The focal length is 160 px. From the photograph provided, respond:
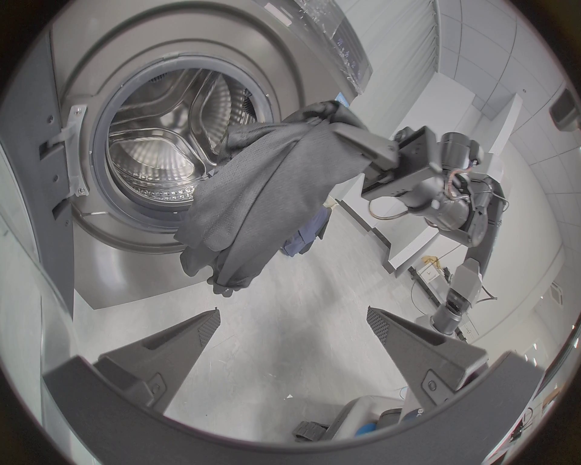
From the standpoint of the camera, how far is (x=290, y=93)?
9.23 inches

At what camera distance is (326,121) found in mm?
127

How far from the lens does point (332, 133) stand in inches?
5.05

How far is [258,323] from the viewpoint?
1.805 feet

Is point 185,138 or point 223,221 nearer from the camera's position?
point 223,221

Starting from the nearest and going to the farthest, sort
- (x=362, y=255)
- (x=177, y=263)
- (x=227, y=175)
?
1. (x=227, y=175)
2. (x=177, y=263)
3. (x=362, y=255)

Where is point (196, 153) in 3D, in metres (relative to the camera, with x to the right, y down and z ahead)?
(-0.332, -0.277, 0.468)

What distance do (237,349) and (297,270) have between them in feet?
1.766

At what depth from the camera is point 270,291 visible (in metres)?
0.695

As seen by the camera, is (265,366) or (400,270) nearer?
(265,366)

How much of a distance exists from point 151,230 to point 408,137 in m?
0.437

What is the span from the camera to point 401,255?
5.215 ft

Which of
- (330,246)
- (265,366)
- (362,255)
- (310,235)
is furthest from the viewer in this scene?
(362,255)

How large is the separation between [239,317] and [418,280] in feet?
8.471

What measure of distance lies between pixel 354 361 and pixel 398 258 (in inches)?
55.96

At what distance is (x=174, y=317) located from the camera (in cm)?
39.9

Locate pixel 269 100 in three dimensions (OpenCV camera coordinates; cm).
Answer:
(-3.8, -23.3, 22.7)

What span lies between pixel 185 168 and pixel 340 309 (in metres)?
1.026

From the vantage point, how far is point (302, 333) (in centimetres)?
61.2

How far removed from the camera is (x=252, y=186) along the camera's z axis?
13.7 cm

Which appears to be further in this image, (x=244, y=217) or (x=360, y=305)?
(x=360, y=305)

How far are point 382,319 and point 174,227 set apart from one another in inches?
15.00

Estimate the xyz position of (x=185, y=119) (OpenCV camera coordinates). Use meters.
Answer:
(-0.317, -0.341, 0.353)
